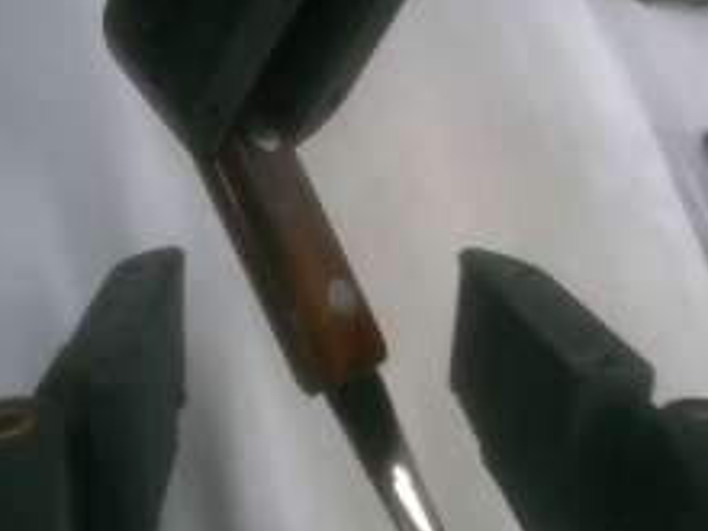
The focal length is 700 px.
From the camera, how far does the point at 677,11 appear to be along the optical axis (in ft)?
0.932

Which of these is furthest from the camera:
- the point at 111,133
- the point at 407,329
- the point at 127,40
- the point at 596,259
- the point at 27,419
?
the point at 596,259

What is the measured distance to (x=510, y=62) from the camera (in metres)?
0.221

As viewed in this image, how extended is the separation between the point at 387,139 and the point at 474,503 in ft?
0.296

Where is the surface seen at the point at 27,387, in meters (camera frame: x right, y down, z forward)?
(-0.058, 0.022, 0.118)

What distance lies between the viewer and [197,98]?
8.8 cm

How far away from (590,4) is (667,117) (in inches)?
1.86

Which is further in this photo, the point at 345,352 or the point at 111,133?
the point at 111,133

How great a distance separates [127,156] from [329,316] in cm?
7.3

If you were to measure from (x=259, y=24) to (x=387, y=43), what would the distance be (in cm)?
12.1

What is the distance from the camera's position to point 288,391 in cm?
14.5

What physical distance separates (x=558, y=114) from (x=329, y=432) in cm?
13.1

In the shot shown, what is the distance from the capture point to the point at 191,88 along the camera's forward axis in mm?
87

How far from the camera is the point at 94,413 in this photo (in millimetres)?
65

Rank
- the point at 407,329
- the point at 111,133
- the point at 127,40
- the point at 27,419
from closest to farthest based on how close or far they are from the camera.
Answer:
the point at 27,419 < the point at 127,40 < the point at 111,133 < the point at 407,329

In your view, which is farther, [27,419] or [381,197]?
[381,197]

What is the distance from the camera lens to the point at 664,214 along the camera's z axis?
0.763ft

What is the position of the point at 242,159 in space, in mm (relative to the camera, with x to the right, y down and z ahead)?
(-16, -15, 98)

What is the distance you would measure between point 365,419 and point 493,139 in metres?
0.126

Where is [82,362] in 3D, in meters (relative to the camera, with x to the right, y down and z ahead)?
(-0.028, 0.010, 0.069)

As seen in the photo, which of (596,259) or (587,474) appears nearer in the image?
(587,474)

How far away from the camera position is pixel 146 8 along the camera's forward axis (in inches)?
3.44

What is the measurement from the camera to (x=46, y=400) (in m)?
0.065
